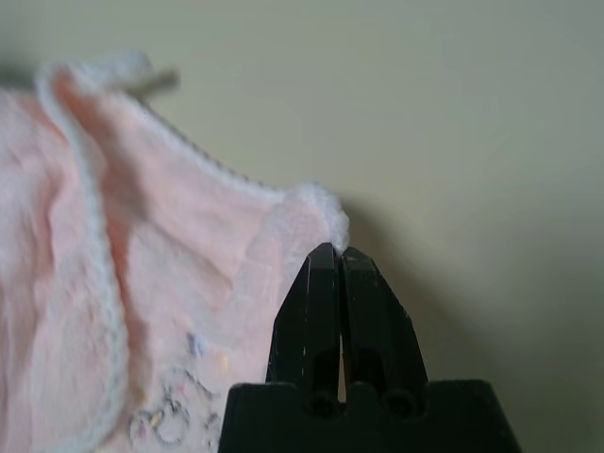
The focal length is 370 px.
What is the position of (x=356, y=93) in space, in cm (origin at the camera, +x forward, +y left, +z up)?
(20.0, -3.3, 7.3)

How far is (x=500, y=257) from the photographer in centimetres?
15.9

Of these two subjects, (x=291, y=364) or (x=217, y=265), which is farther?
(x=217, y=265)

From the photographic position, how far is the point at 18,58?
0.28m

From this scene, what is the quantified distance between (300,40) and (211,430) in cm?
21.1

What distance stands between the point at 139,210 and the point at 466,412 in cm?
16.7

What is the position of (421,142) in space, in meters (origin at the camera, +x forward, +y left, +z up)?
(0.183, -0.062, 0.043)

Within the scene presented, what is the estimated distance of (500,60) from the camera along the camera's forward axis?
18.5cm

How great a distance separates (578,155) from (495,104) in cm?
4.3

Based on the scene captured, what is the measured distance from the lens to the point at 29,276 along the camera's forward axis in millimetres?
172

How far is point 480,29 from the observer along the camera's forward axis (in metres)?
0.19

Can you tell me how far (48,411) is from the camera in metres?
0.16

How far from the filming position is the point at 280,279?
0.15 meters

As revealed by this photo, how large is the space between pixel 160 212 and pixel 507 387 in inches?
6.73

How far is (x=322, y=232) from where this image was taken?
13.8cm

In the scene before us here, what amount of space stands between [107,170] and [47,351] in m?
0.09

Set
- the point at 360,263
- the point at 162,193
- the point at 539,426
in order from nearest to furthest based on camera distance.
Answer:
the point at 360,263
the point at 539,426
the point at 162,193

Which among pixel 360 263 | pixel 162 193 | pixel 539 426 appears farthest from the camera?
pixel 162 193

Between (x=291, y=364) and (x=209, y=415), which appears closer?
(x=291, y=364)

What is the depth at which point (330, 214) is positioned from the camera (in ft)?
0.44

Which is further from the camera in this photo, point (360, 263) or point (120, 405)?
point (120, 405)

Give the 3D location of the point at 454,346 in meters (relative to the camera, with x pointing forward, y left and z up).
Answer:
(0.154, -0.066, -0.049)

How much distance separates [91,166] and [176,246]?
0.06 meters
